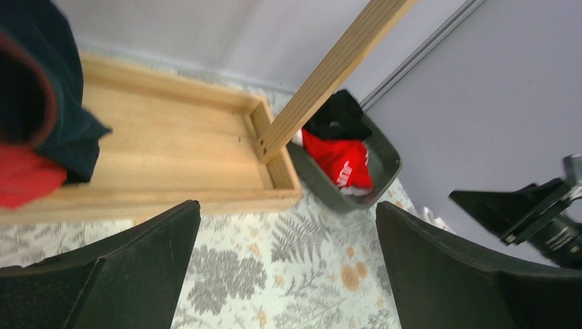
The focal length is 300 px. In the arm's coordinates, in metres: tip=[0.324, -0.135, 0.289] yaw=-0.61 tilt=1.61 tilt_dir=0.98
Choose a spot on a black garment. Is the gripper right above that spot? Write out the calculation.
Black garment: pixel (47, 123)
Spot straight below the gripper: (144, 328)
Gap right in the image ≈ -0.131 m
Gap up in the image ≈ 0.063 m
Image right, in the arm's axes = (cos(yaw), sin(yaw)) = (cos(-0.61), sin(-0.61)) = (0.820, -0.573)
Image up, in the arm's axes = (-sin(yaw), cos(yaw)) = (0.573, 0.820)
Move = gap right × image right + gap up × image up = -0.131 × (0.820, -0.573) + 0.063 × (0.573, 0.820) = (-0.071, 0.127) m
Goal = tip + move = (0.324, -0.135) + (-0.071, 0.127) = (0.253, -0.008) m
Distance to move = √((-0.071)² + 0.127²) = 0.145 m
Lined up (within 0.02 m)? 0.145 ≥ 0.02, so no
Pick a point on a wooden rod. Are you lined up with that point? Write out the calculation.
Wooden rod: pixel (370, 20)
Spot straight below the gripper: (144, 328)
Gap right in the image ≈ 0.102 m
Gap up in the image ≈ 0.312 m
Image right, in the arm's axes = (cos(yaw), sin(yaw)) = (cos(-0.61), sin(-0.61)) = (0.820, -0.573)
Image up, in the arm's axes = (-sin(yaw), cos(yaw)) = (0.573, 0.820)
Move = gap right × image right + gap up × image up = 0.102 × (0.820, -0.573) + 0.312 × (0.573, 0.820) = (0.262, 0.197) m
Goal = tip + move = (0.324, -0.135) + (0.262, 0.197) = (0.586, 0.062) m
Distance to move = √(0.262² + 0.197²) = 0.328 m
Lined up (within 0.02 m)? 0.328 ≥ 0.02, so no
